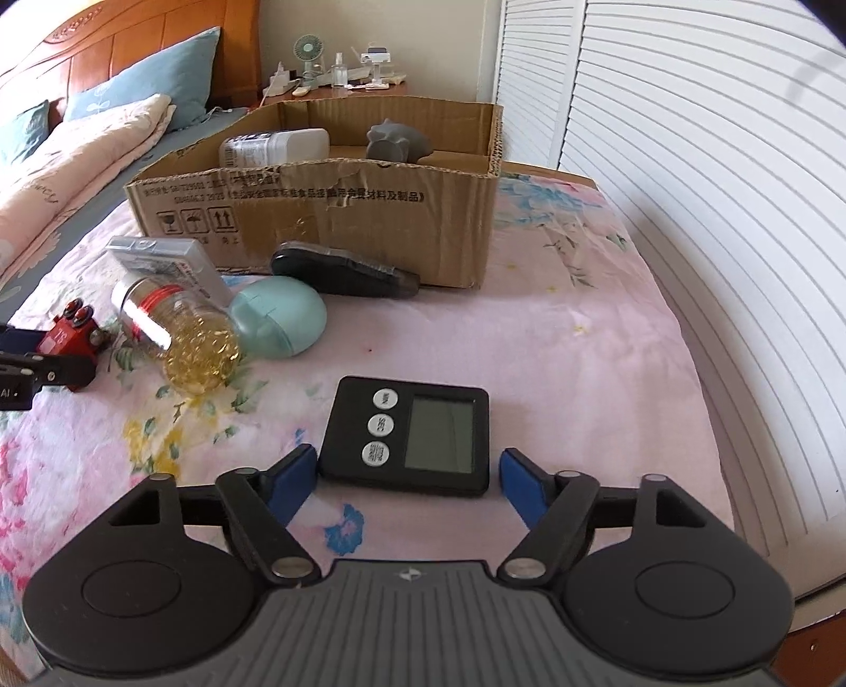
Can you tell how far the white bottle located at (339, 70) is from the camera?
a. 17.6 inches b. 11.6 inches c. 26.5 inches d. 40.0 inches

d

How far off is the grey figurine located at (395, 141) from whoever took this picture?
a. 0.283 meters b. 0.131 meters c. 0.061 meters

a

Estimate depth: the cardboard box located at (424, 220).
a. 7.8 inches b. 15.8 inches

a

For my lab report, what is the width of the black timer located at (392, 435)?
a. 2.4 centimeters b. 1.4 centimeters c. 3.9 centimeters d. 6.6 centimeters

d

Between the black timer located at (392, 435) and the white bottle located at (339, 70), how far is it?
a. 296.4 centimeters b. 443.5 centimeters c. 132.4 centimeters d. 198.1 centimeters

c

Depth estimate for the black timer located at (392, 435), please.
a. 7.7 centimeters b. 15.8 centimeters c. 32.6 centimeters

b

